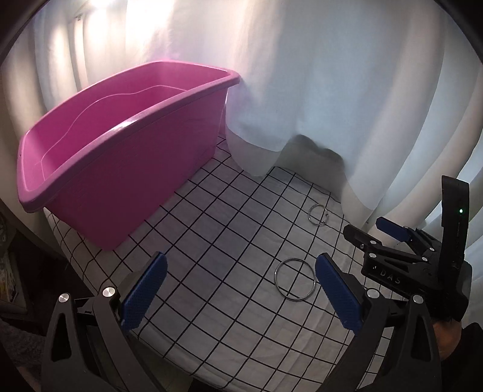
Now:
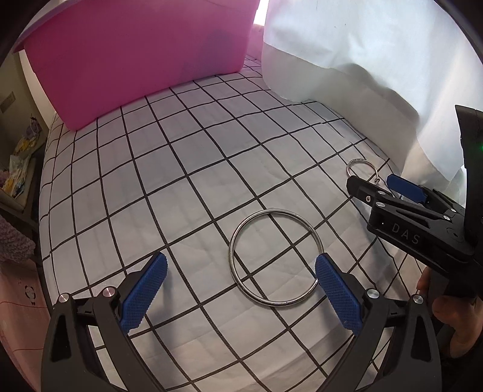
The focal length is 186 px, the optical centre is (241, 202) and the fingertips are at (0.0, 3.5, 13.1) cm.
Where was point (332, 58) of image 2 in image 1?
[286, 143]
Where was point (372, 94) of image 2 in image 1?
[314, 155]
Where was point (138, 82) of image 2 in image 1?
[149, 192]
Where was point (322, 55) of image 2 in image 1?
[279, 144]
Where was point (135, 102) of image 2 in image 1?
[155, 212]
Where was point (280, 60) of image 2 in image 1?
[249, 150]
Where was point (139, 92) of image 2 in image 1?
[154, 202]
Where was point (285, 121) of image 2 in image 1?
[264, 197]
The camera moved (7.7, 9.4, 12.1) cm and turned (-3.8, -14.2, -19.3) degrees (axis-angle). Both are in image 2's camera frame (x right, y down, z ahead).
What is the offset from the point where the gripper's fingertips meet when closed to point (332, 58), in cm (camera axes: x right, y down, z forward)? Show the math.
Match in image 1: (286, 143)
Lens distortion: too large to triangulate
Depth by eye ≈ 14.9 cm
Right of the camera ≈ 10.7 cm
Down from the camera ≈ -17.1 cm
Offset = (right, down, depth) − fingertips = (10.7, -17.1, 14.9) − (0.0, 3.5, 13.1) = (10.7, -20.6, 1.8) cm
Between the fingers? no
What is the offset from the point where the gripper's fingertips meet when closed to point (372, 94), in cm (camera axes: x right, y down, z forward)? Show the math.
Match in image 1: (314, 155)
Lens distortion: too large to triangulate
Depth by eye ≈ 17.1 cm
Right of the camera ≈ 17.7 cm
Down from the camera ≈ -14.5 cm
Offset = (right, down, depth) − fingertips = (17.7, -14.5, 17.1) − (0.0, 3.5, 13.1) = (17.7, -18.0, 4.0) cm
Between the fingers? no
